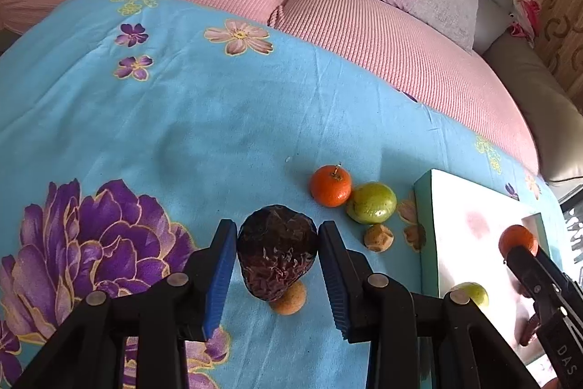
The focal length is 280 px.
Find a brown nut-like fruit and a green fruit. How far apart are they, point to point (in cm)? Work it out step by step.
Brown nut-like fruit: pixel (378, 238), depth ≈ 20.5 cm
Green fruit: pixel (371, 203), depth ≈ 21.2 cm
Offset in the image plane ≈ 2.9 cm
Depth offset = 21.2 − 20.5 = 0.7 cm
Total distance = √(offset in the image plane² + depth offset²) = √(2.9² + 0.7²) = 3.0 cm
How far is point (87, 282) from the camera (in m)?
0.137
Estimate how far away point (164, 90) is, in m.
0.245
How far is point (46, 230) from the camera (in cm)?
14.2
